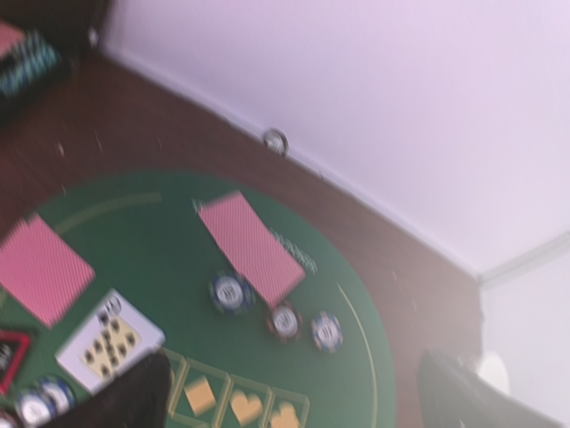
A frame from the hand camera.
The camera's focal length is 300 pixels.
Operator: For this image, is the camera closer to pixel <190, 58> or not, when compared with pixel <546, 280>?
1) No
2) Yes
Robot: 2)
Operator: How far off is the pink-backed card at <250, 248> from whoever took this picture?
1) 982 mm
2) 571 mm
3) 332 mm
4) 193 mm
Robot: 3)
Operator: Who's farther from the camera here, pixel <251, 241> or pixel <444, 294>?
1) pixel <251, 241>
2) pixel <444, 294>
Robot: 2)
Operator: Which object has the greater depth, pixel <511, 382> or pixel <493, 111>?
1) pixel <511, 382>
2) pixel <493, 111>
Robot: 1)
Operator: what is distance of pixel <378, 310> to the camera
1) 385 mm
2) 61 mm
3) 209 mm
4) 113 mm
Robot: 1)
